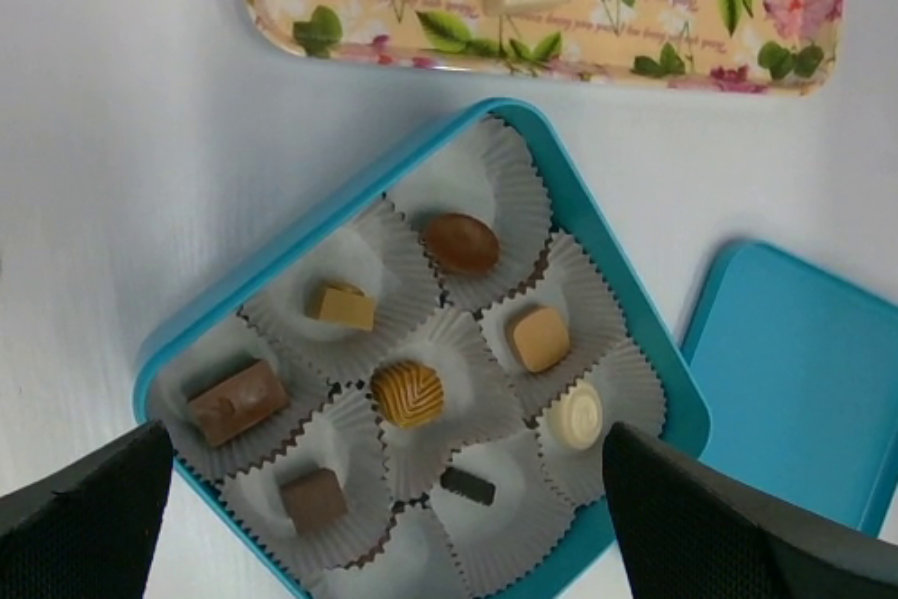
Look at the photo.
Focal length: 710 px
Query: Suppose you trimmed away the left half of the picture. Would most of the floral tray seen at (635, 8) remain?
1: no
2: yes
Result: 2
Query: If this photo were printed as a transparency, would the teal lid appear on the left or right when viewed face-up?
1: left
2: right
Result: 2
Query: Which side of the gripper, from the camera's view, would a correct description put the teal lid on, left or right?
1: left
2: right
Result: 2
